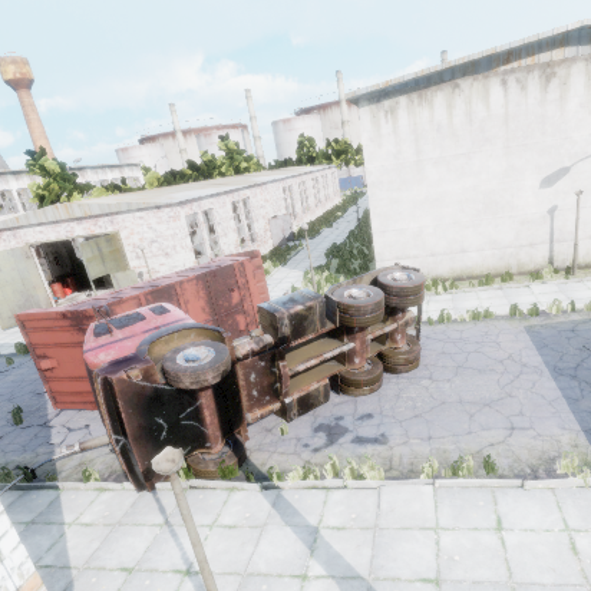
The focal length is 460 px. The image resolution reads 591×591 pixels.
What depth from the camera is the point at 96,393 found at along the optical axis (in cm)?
878

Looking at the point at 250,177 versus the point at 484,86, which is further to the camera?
the point at 250,177

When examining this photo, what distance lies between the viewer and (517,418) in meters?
9.49

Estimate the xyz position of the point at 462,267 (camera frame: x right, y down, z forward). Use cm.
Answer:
(747, -119, 2004)

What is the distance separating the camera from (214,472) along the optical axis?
942cm

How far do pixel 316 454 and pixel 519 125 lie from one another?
50.8ft

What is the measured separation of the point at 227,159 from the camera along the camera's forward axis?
74.5 meters

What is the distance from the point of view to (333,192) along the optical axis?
64.4m

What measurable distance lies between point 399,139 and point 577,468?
598 inches

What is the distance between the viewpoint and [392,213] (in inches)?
794

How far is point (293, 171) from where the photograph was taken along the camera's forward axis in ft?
173

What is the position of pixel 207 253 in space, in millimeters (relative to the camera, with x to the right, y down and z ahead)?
(-4872, -2253, 26978)

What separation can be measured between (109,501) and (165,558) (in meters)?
2.50

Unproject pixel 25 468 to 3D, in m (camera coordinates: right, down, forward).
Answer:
(-6.19, 4.03, 10.82)

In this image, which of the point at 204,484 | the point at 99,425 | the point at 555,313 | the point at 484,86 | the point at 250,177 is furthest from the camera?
the point at 250,177

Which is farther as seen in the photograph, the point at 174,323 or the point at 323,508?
the point at 174,323

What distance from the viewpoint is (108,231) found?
25326mm

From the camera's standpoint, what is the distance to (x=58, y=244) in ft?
108

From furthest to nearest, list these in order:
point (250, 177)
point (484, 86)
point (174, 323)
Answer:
point (250, 177)
point (484, 86)
point (174, 323)

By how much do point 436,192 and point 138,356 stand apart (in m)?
14.8

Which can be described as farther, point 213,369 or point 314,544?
point 213,369

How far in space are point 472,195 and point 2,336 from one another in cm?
2383

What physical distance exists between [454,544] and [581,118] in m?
17.3
